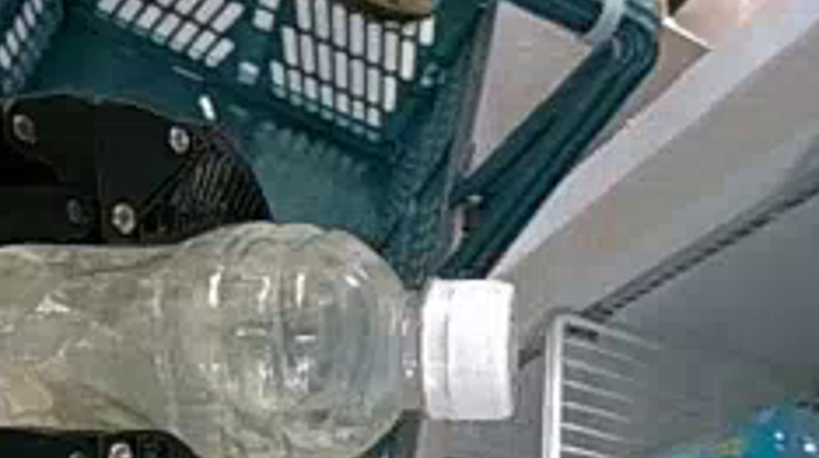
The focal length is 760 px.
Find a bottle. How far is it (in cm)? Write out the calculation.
Location: (246, 340)
Endpoints: (194, 239), (194, 449)
Size in the image = 449 - 239 = 210 px
True size ≈ 4.1 cm
Distance = focal length * true size / size in the image = 760 * 4.1 / 210 = 14.8 cm
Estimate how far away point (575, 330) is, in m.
0.609
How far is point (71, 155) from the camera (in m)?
0.129
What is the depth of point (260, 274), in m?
0.143
